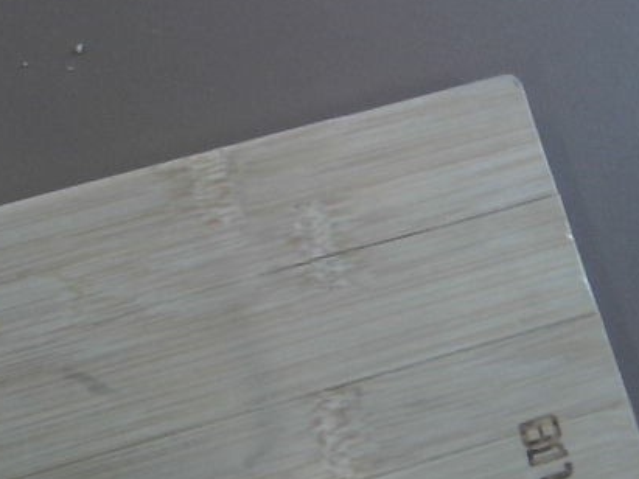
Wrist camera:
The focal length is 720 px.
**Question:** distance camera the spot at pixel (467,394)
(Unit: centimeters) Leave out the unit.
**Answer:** 18.0

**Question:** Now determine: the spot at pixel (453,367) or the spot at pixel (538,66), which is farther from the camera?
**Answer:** spot at pixel (538,66)

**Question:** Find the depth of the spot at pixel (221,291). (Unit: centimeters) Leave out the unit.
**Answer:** 17.6

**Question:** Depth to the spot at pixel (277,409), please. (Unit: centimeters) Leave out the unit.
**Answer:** 17.3

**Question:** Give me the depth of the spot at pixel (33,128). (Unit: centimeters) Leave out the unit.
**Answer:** 19.1

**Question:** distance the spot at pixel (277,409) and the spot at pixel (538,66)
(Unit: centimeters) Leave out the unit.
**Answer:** 12.2

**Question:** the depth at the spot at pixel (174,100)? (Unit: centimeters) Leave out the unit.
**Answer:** 19.7

